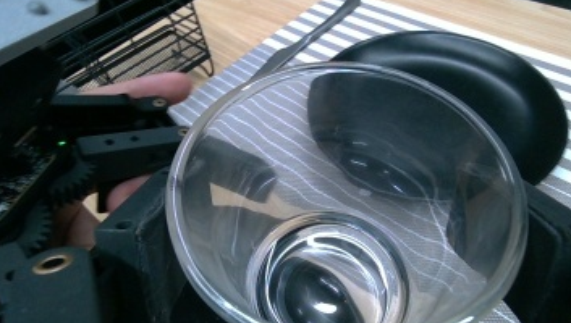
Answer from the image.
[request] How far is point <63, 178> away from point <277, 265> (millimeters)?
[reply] 88 mm or so.
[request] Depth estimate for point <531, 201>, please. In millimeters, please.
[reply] I'd say 75 mm.
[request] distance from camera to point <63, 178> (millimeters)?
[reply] Estimated at 137 mm.
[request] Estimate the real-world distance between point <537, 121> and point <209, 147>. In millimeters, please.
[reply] About 295 mm.
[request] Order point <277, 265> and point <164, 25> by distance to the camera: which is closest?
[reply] Looks like point <277, 265>.
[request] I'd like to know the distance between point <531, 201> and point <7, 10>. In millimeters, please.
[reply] About 152 mm, straight-line.
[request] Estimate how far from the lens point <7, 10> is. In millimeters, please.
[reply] It's roughly 110 mm from the lens.
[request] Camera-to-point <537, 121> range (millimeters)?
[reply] Looks like 279 mm.
